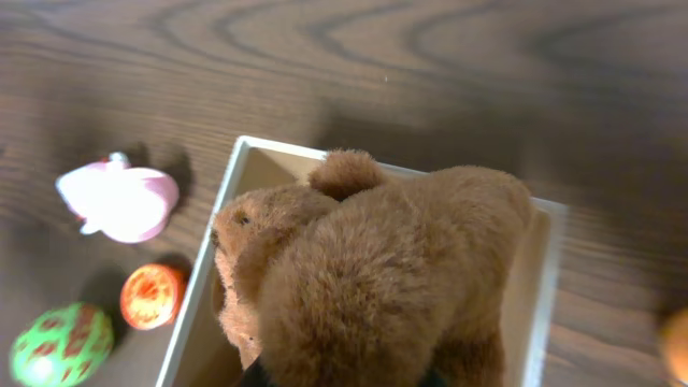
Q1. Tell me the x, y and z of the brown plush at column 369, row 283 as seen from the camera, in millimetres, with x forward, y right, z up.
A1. (71, 6, -19)

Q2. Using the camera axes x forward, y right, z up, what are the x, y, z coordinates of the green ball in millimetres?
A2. (267, -217, -122)

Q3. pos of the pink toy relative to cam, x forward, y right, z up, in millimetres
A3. (291, -185, -5)

